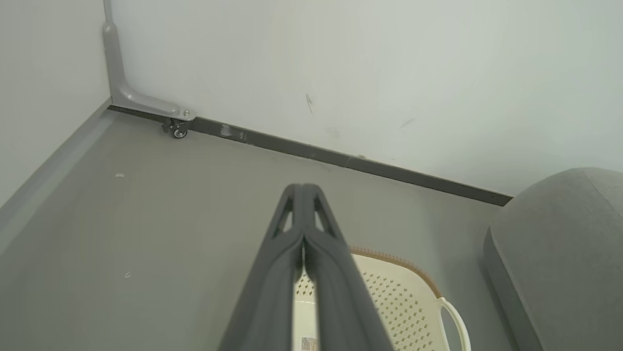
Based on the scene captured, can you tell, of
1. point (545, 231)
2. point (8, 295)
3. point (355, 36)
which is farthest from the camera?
point (355, 36)

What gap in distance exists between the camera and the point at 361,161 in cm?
93.9

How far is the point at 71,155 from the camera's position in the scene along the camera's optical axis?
672 millimetres

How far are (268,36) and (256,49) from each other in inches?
1.80

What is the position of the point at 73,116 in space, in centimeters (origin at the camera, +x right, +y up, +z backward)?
(-51.9, 12.9, -62.5)

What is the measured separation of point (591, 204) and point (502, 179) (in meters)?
0.447

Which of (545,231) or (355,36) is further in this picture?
(355,36)

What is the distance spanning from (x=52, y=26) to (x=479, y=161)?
1105 mm

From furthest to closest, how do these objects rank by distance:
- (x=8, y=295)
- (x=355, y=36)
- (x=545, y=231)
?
(x=355, y=36), (x=545, y=231), (x=8, y=295)

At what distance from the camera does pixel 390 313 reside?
0.577 metres

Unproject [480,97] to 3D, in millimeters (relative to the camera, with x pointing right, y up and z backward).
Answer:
(446, 207, -779)

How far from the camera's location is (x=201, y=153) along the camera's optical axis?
2.684 feet

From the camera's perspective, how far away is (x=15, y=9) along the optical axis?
42.9 cm

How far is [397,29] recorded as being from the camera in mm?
684

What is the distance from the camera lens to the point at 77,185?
64.4 cm

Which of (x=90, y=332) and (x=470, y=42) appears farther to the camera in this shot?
(x=470, y=42)

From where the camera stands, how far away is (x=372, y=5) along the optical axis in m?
0.654

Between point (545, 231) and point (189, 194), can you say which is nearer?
point (545, 231)

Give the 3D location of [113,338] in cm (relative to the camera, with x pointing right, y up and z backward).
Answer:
(-32.2, -26.6, -47.0)

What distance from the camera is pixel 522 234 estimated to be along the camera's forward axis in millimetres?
638

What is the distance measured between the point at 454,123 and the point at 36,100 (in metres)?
0.960

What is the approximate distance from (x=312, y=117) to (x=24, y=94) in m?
0.620

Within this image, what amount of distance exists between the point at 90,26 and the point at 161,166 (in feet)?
1.129
